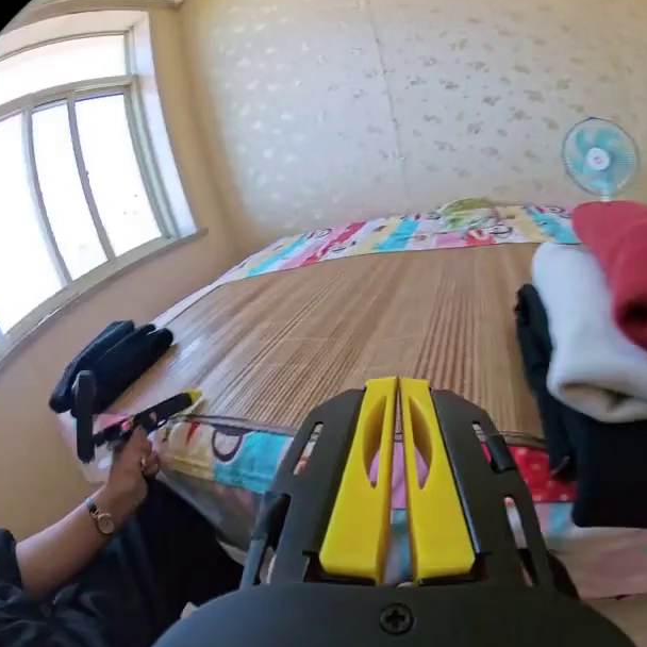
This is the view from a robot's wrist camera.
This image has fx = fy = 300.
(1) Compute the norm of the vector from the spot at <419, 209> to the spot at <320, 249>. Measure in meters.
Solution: about 0.654 meters
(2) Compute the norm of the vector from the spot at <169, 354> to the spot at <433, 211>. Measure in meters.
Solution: about 1.457 meters
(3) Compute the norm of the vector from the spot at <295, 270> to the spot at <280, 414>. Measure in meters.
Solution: about 0.810 meters
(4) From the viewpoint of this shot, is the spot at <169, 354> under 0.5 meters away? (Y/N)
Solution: N
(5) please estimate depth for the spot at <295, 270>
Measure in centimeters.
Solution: about 115.3 centimeters
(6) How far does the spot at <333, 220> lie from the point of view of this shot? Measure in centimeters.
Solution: about 184.0 centimeters
